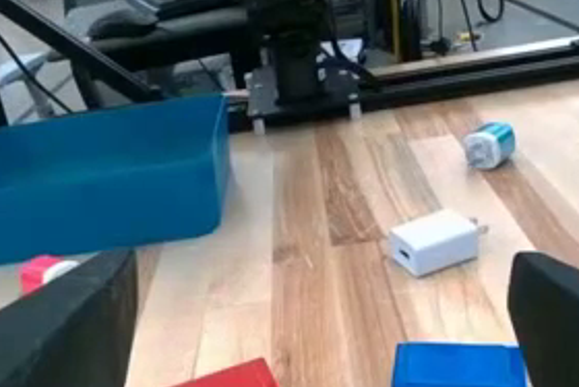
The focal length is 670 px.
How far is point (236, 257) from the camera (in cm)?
49.8
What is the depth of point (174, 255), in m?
0.52
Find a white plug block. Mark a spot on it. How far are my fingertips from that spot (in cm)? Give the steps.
Where the fingertips would meet: pixel (328, 277), depth ≈ 10.9 cm
White plug block: pixel (435, 241), depth ≈ 42.9 cm
Ahead = object depth − fingertip depth = 42.9 − 10.9 = 32.0 cm
Right of the fingertips ≈ 9.9 cm
Down from the fingertips ≈ 3.1 cm
Distance = √(ahead² + right² + down²) = √(32.0² + 9.9² + 3.1²) = 33.6 cm
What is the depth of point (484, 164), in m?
0.56
